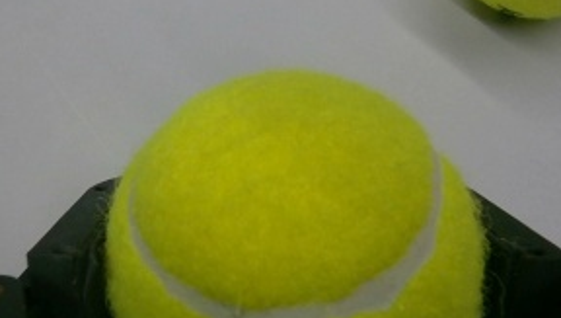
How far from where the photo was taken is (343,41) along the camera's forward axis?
180 millimetres

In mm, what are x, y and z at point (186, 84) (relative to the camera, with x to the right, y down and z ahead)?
(-37, -29, 165)

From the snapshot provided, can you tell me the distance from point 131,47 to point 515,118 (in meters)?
0.15

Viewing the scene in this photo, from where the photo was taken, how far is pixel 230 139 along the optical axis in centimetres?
7.1

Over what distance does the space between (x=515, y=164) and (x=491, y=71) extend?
0.135 feet

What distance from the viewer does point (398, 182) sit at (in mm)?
70

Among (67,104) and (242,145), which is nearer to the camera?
(242,145)

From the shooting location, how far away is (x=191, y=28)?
0.581ft

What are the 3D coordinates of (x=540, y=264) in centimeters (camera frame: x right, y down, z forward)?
(4.2, 1.7, 7.1)

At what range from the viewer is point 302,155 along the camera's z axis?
6.9 cm

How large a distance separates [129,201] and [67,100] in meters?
0.11

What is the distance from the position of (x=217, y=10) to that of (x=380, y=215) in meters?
0.14

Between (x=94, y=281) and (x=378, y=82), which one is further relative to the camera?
(x=378, y=82)

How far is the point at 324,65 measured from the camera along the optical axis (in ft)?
0.57

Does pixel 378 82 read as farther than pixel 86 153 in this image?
Yes

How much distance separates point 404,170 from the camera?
0.07 m

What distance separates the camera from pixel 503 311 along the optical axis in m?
0.07
